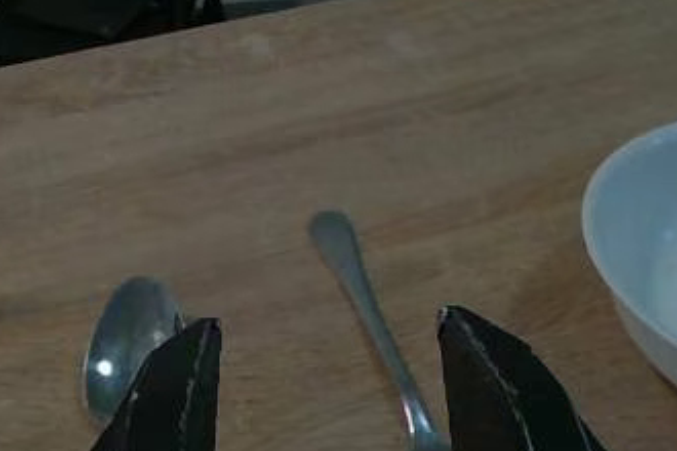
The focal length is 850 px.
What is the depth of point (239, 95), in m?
0.46
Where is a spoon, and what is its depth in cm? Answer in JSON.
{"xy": [128, 343], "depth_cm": 30.1}
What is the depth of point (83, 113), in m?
0.47
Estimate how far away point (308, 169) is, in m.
0.41
